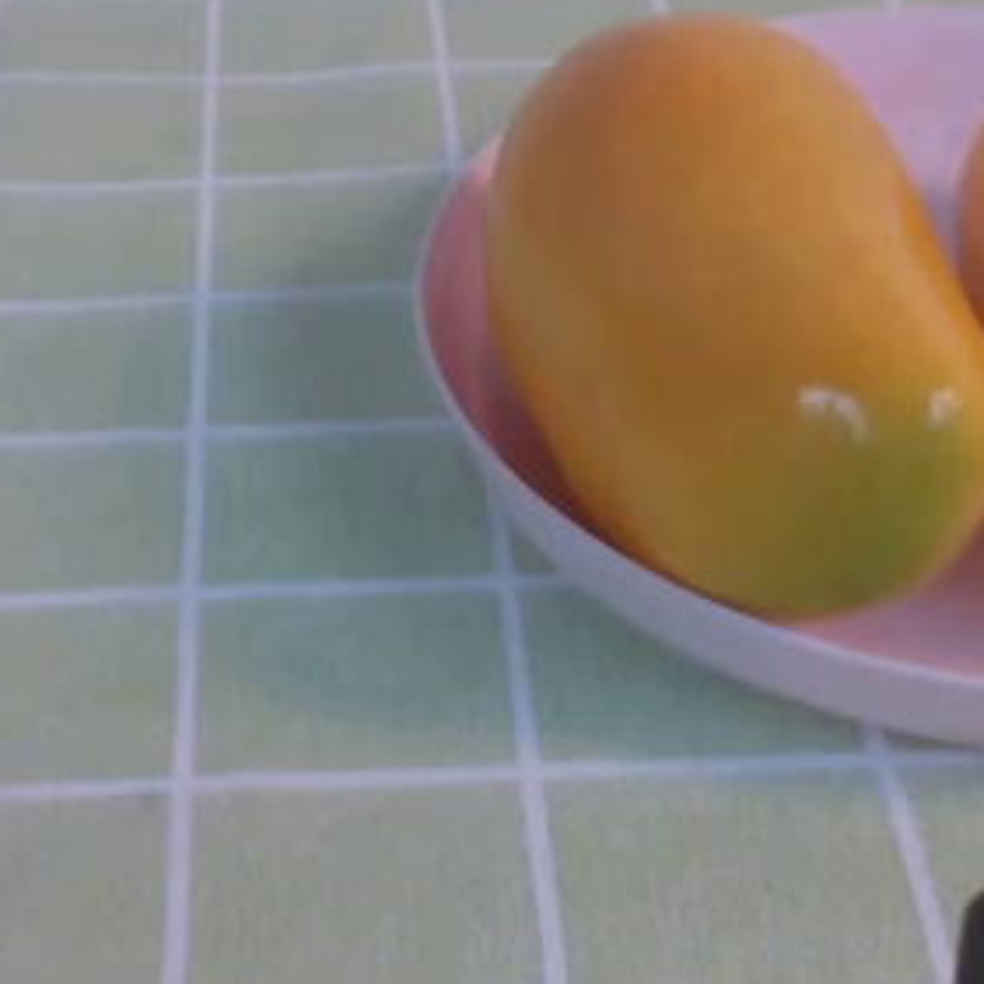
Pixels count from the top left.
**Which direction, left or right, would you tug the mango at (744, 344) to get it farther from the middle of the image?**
right

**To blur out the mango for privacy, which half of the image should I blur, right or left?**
right

